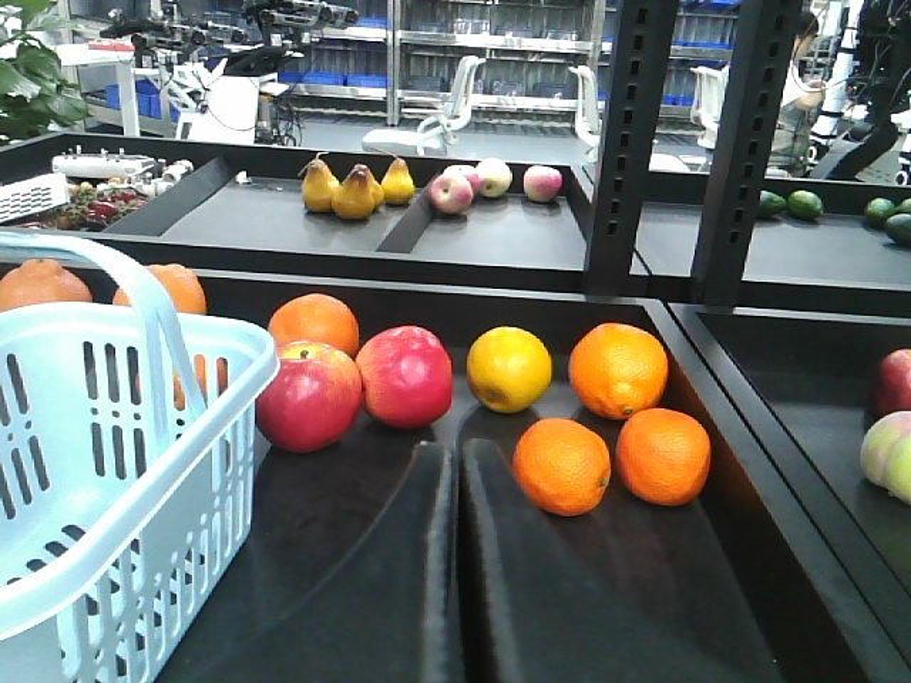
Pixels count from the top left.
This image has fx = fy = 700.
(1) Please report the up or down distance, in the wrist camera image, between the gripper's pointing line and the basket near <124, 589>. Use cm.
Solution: down by 15.1
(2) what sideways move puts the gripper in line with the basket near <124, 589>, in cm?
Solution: left by 14.3
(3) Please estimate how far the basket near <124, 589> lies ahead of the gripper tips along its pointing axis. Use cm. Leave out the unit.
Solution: 14.9
